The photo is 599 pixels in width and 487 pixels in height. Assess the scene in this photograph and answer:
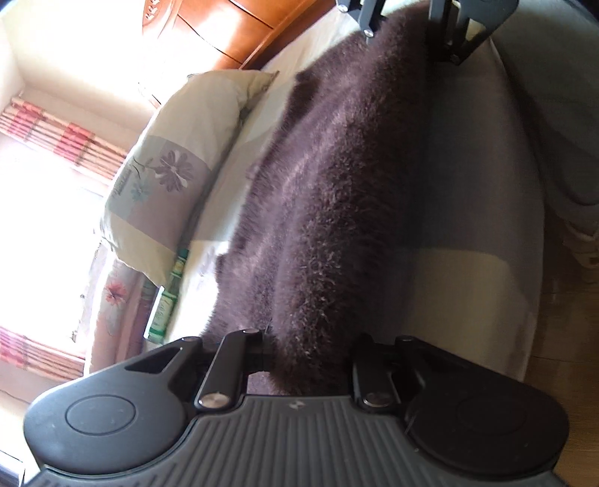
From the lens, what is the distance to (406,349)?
85mm

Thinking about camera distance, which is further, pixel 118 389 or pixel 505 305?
pixel 505 305

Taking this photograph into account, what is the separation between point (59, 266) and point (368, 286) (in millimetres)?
2962

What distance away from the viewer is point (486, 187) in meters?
0.126

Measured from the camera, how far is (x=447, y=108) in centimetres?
16.3

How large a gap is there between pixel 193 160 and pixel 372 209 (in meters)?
0.645

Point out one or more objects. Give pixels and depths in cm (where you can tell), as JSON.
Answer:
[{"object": "wooden headboard", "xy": [232, 30], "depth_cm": 79.0}, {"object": "floral pillow", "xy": [168, 180], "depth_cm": 62.9}, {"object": "pale patchwork bedsheet", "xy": [468, 224], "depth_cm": 13.0}, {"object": "green printed box", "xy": [168, 295], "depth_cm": 59.1}, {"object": "dark brown fuzzy sweater", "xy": [337, 187]}]

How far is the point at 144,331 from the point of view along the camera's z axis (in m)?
0.806

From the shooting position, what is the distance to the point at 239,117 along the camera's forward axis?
2.283ft

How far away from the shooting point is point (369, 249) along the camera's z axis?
10.0 cm

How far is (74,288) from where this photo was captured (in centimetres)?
203.7

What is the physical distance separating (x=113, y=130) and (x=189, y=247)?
2.324 meters

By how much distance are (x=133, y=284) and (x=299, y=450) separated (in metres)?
0.903

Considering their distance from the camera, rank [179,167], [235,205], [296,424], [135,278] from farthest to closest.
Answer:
[135,278] → [179,167] → [235,205] → [296,424]

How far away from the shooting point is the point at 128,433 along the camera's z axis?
4.4cm

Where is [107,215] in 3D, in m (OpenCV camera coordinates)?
(-0.527, -0.095, 0.645)

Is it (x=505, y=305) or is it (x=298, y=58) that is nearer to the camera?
(x=505, y=305)

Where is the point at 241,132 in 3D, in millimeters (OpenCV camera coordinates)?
(-142, -297, 659)
